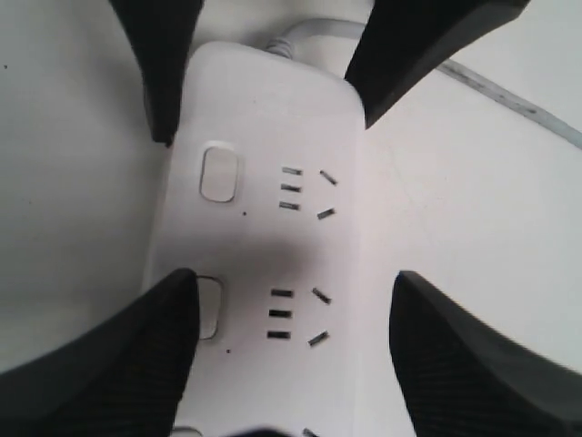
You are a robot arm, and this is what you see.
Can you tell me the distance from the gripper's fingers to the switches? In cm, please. ~5.3 centimeters
